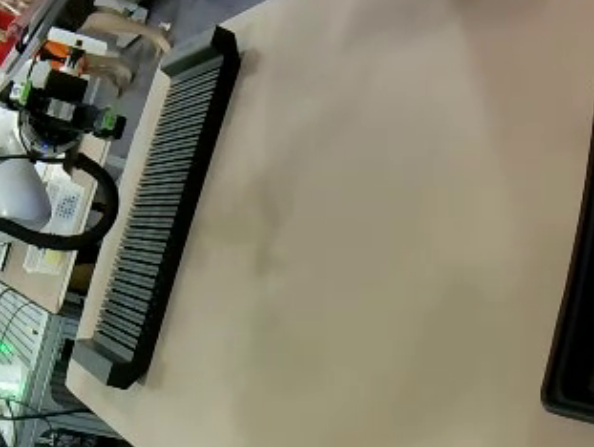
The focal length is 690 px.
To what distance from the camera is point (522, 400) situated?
382 mm

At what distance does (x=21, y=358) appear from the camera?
199.9 cm

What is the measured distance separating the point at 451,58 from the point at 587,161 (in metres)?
0.18

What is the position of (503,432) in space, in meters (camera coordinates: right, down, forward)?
(0.125, 0.121, 0.384)

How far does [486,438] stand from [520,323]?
0.239 ft

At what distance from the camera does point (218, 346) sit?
0.70m

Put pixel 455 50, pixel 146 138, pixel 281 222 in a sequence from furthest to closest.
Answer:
pixel 146 138
pixel 281 222
pixel 455 50

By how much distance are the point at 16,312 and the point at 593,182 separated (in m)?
2.19

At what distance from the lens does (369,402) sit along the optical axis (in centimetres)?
49.0

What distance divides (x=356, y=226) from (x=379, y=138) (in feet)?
0.26

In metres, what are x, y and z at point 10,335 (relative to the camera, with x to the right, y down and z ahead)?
(-0.981, 0.367, 2.191)

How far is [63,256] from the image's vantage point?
1.94m

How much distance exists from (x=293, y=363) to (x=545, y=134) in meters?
0.29

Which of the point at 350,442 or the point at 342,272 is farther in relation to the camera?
the point at 342,272

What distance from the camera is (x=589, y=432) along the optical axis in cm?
33.8

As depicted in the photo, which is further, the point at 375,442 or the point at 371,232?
the point at 371,232

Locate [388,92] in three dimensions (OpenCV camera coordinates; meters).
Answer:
(0.081, -0.116, 0.597)

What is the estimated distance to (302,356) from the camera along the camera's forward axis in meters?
0.57

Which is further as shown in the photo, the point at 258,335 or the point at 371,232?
the point at 258,335

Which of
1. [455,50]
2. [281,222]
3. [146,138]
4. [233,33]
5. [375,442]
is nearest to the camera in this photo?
[375,442]

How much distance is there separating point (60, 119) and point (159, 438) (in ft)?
1.28

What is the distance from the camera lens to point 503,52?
1.619 ft

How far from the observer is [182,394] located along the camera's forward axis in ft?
2.40
